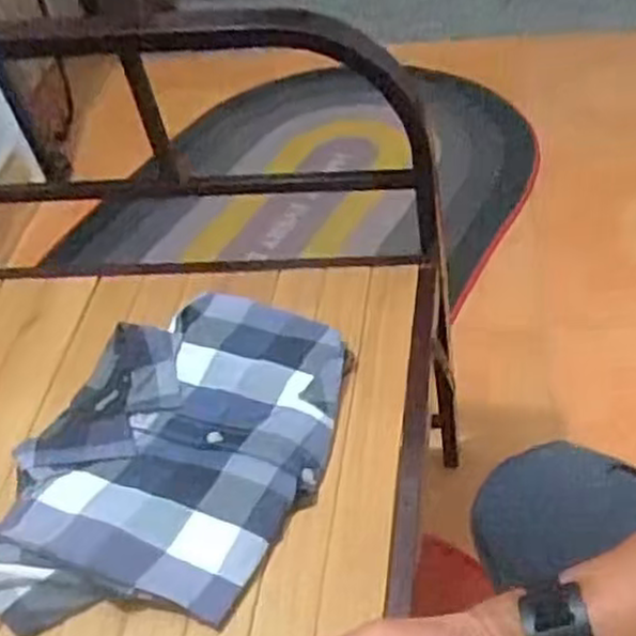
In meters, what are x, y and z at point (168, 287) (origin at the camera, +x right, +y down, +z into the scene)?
(-0.153, -0.030, 0.902)

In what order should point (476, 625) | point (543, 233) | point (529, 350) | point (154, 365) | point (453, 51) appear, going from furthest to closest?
point (453, 51), point (543, 233), point (529, 350), point (154, 365), point (476, 625)

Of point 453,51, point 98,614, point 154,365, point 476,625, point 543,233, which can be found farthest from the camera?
point 453,51

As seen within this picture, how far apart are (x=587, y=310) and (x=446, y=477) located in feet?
1.41

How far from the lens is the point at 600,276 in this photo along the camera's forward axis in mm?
1398

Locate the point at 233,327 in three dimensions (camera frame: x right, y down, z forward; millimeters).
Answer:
(-80, 11, 828)

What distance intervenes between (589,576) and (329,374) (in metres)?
0.36

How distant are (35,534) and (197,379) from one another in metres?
0.20

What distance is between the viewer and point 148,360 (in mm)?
810

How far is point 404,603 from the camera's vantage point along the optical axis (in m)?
1.02

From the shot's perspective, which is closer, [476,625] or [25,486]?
[476,625]

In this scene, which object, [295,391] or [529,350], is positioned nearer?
[295,391]

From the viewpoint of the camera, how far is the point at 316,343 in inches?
30.85

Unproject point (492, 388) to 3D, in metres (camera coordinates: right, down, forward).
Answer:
(0.268, 0.108, 1.238)

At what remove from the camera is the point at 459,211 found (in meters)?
1.60

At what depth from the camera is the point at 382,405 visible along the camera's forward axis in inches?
31.64

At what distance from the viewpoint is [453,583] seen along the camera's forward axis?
3.428 ft

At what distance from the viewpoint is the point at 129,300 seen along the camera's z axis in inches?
35.80

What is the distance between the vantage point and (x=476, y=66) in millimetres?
1947

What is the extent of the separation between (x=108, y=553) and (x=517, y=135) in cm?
120.1

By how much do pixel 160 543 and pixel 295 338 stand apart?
238 mm

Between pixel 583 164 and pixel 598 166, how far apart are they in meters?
0.03

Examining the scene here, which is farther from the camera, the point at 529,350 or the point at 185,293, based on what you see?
the point at 529,350
